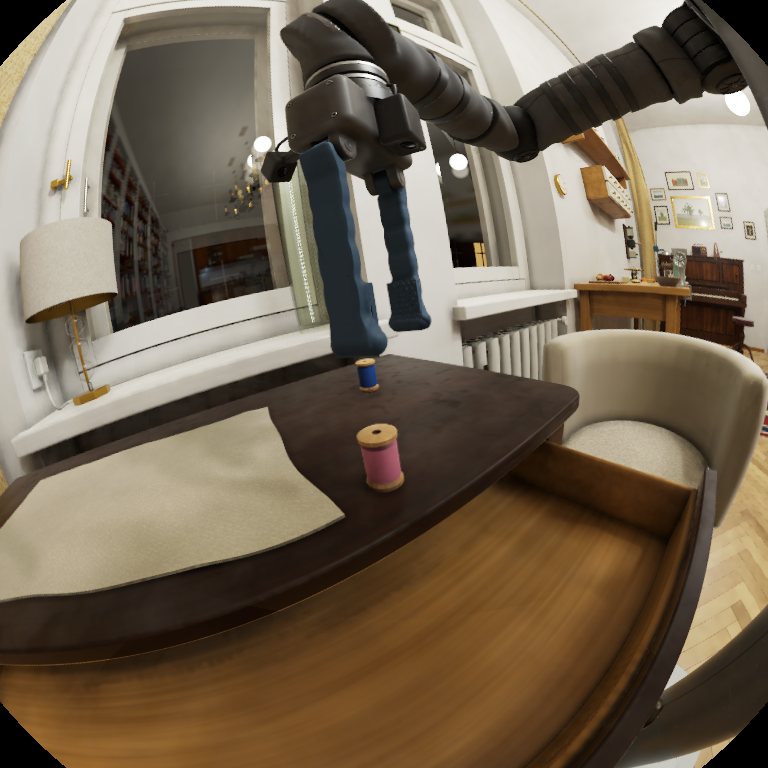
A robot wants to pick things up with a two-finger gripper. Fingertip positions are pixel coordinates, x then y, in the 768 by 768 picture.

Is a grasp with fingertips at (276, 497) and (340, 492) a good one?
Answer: No

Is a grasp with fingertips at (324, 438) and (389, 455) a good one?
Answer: No

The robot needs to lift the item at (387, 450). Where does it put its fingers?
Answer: [[349, 474], [416, 463]]

